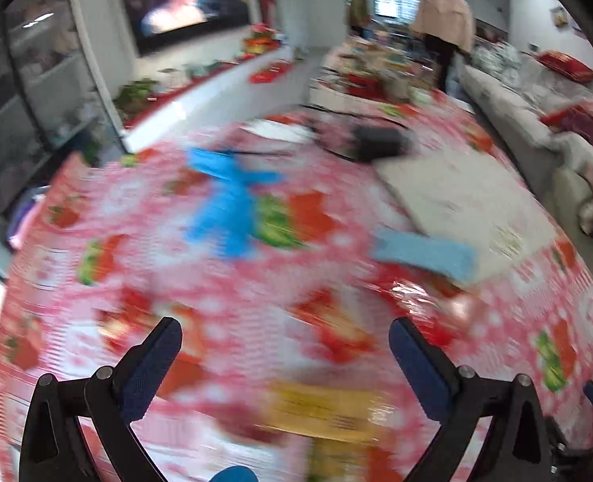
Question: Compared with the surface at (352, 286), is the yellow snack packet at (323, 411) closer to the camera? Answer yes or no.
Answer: Yes.

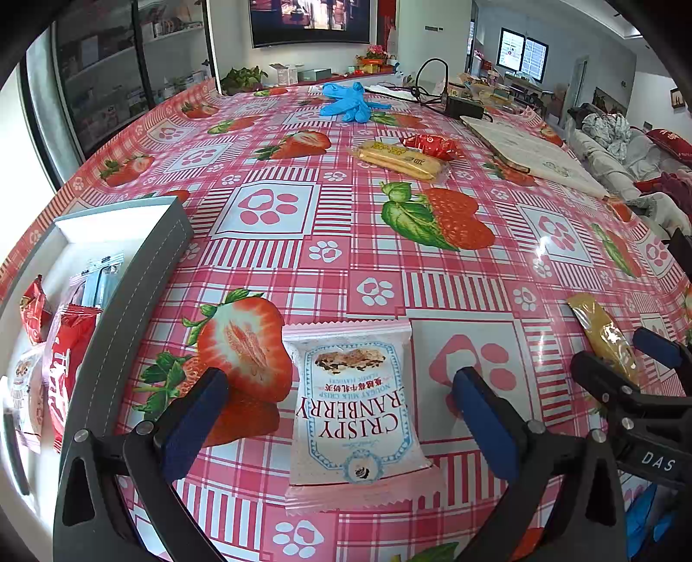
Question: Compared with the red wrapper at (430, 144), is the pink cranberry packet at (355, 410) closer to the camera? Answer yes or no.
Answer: Yes.

